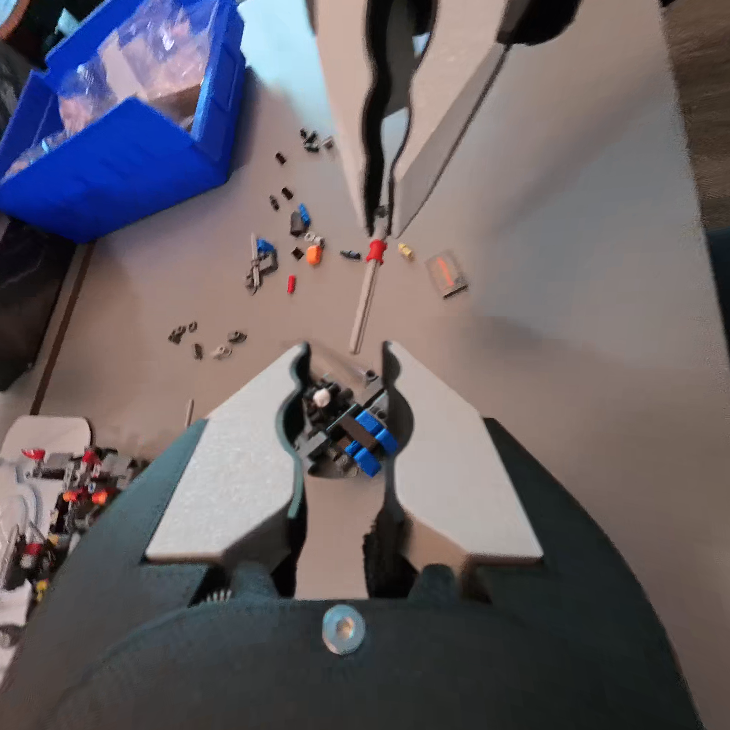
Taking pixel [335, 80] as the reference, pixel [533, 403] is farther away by 6.2 cm.
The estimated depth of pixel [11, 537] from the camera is 25.6 cm.
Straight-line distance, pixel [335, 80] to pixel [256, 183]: 25.6 cm.
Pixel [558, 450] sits 17.8 cm from the camera.
